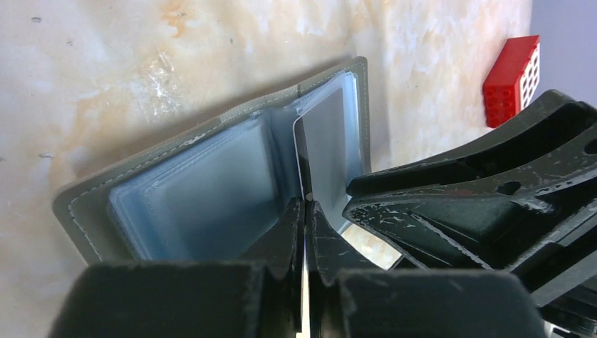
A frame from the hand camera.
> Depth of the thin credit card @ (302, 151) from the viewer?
14.5 centimeters
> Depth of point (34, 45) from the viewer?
8.9 centimeters
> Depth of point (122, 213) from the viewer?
10.1 centimeters
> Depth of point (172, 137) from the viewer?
11.8 centimeters
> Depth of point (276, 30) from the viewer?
14.3 centimeters
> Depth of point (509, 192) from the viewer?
13.1 centimeters
